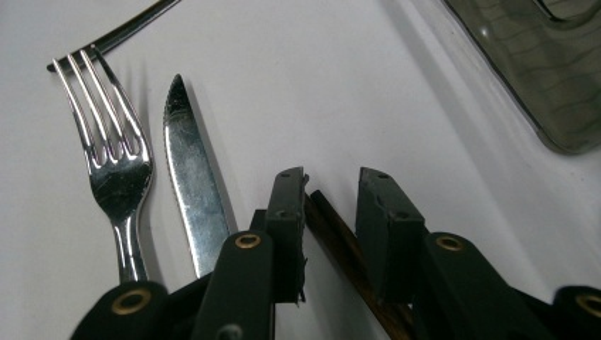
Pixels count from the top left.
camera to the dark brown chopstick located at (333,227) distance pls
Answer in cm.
~10.7 cm
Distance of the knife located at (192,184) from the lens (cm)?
~11.2 cm
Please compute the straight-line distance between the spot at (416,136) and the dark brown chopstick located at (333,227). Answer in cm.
~5.0 cm
